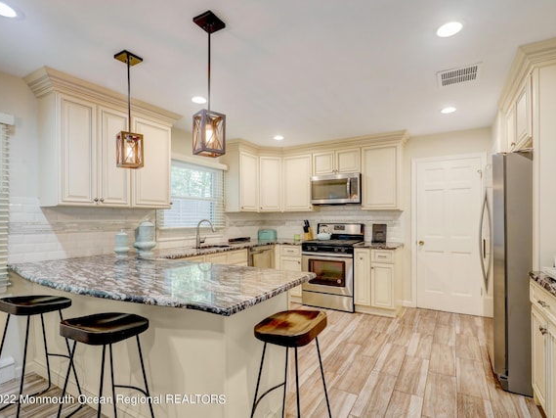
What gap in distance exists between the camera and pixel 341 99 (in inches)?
116

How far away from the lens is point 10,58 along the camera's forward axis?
7.54 ft

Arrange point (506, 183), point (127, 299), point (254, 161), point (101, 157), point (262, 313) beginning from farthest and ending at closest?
point (254, 161) → point (101, 157) → point (506, 183) → point (262, 313) → point (127, 299)

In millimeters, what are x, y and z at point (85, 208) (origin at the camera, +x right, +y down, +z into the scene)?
(-1825, -10, 2948)

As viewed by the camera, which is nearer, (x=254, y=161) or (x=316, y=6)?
(x=316, y=6)

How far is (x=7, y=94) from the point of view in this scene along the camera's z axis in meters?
2.55

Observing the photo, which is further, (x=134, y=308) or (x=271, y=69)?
(x=271, y=69)

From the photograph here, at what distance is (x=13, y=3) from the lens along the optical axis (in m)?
1.71

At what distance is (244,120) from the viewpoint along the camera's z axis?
12.0 ft

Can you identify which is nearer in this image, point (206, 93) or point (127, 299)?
point (127, 299)

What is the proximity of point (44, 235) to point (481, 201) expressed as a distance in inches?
189

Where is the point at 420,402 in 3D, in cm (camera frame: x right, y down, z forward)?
(101, 136, 206)

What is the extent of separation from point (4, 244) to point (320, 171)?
367 cm

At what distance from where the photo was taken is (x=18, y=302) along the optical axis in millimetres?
2001

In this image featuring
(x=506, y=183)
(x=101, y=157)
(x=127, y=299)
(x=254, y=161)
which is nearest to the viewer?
(x=127, y=299)

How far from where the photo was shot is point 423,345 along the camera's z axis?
2.99 meters

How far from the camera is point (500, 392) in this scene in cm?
213

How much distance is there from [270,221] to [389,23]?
3953 millimetres

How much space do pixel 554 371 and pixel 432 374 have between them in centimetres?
99

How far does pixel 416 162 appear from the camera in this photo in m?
4.20

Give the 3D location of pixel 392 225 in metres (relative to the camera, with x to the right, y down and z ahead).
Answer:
(1.70, 0.24, 4.34)

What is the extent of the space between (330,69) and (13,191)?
2755mm

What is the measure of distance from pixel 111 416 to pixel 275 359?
112cm
